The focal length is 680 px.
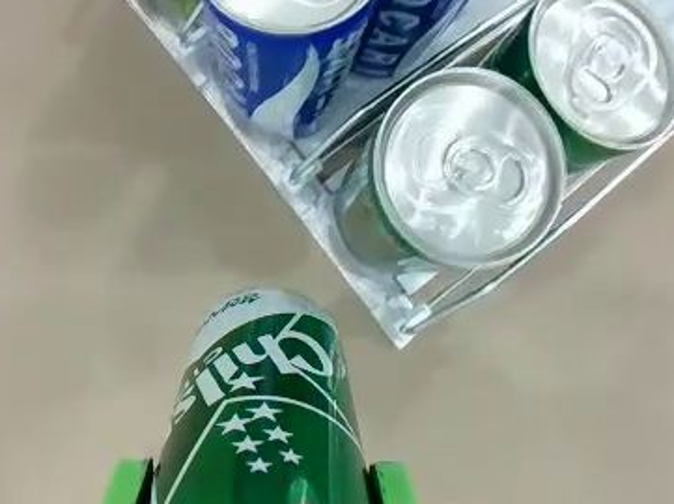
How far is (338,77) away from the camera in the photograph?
0.234m

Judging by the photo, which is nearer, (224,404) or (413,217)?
(224,404)

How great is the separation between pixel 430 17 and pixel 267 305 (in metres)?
0.122

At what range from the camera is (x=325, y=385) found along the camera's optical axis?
15.1 centimetres

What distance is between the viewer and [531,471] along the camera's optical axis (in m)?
0.318

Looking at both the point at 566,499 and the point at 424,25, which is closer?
the point at 424,25

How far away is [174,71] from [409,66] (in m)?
0.111

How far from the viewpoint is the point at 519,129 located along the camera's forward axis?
0.175 metres

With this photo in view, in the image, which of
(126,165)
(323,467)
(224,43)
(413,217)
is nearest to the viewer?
(323,467)

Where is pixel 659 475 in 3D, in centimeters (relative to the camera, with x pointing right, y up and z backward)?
(18.0, -11.6, -32.5)

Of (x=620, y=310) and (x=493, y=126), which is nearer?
(x=493, y=126)

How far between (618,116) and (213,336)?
0.130m

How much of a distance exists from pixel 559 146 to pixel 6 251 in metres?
0.252

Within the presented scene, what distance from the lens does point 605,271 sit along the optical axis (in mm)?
326

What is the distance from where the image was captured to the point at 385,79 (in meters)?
0.307

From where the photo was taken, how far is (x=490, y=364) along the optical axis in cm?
31.8

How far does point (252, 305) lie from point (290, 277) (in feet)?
0.409

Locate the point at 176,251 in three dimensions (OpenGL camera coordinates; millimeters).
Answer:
(-74, 1, -306)

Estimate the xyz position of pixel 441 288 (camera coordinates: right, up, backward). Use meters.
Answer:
(0.050, -0.017, -0.315)

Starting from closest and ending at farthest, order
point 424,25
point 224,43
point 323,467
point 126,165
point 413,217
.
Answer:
point 323,467
point 413,217
point 224,43
point 424,25
point 126,165

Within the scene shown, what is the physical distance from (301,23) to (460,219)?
0.217 ft

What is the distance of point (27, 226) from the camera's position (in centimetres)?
29.9

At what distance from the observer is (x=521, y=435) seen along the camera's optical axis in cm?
31.8
